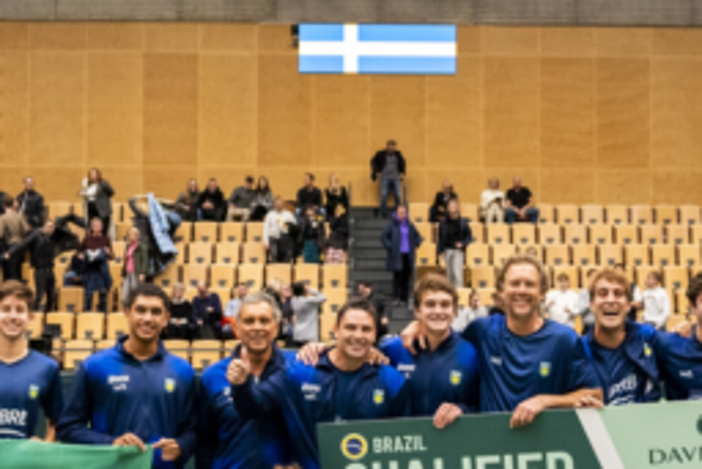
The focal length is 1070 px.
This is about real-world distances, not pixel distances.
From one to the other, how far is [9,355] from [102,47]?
19173 mm

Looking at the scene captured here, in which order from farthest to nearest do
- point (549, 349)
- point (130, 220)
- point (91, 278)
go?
point (130, 220)
point (91, 278)
point (549, 349)

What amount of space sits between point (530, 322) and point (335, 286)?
13074mm

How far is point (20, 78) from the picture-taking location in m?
24.4

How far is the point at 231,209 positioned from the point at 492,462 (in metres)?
16.2

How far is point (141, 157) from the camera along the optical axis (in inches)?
956

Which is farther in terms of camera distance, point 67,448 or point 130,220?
point 130,220

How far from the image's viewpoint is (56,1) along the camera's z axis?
24585 millimetres

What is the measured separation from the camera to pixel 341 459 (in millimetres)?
5769

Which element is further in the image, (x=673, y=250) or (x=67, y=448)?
(x=673, y=250)

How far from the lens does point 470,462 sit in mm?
5680

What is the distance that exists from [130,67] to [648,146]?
38.4ft

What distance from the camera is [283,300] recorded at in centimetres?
1637

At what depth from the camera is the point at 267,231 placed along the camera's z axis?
65.2 ft

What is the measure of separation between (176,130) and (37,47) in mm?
3533

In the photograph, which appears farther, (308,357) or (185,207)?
(185,207)

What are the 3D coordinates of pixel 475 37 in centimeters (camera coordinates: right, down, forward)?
(280, -437, 2428)

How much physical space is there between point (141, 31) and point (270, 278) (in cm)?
814

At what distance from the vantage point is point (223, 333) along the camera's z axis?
53.9ft

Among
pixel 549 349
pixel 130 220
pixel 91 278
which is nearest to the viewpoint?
pixel 549 349

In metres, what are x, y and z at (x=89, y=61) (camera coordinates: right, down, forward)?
(-5.76, -3.77, 24.41)

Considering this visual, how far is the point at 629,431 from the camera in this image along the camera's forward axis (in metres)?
5.66

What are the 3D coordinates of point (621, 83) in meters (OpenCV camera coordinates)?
(6.07, -3.36, 24.17)
